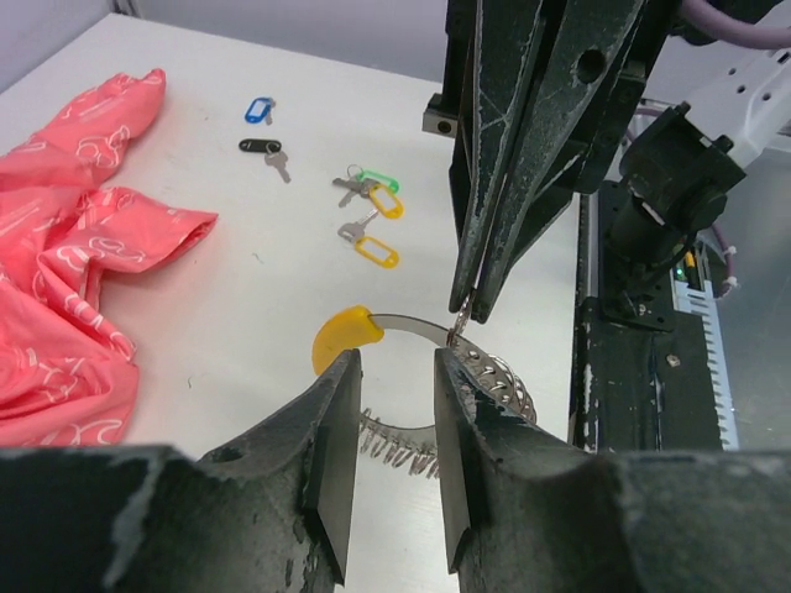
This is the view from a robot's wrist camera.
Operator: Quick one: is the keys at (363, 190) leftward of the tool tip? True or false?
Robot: true
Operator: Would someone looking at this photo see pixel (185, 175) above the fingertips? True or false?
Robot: True.
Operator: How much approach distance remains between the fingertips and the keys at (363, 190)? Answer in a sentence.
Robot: Measured along the approach axis, the fingertips are short of the keys at (363, 190) by 13.5 in.
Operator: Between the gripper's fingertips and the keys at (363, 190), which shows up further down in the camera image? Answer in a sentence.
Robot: The gripper's fingertips are further down in the camera image.
